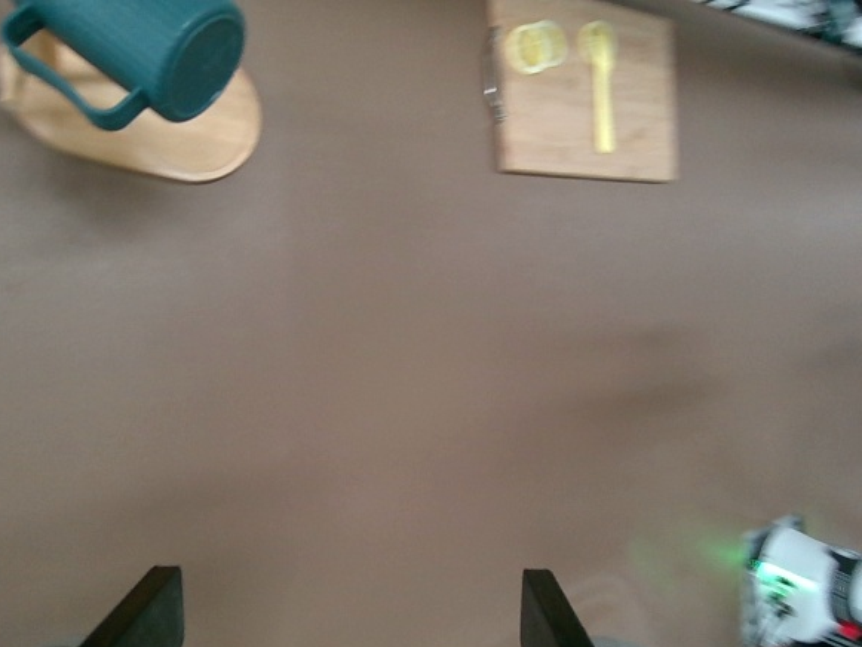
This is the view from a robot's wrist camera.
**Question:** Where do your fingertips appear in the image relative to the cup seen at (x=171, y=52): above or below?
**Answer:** below

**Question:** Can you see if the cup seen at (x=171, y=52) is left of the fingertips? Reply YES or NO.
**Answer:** YES

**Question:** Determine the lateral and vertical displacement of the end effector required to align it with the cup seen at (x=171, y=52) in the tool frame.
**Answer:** 10.6 cm to the left and 21.3 cm up

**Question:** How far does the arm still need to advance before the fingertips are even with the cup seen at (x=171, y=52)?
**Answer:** 15.6 cm

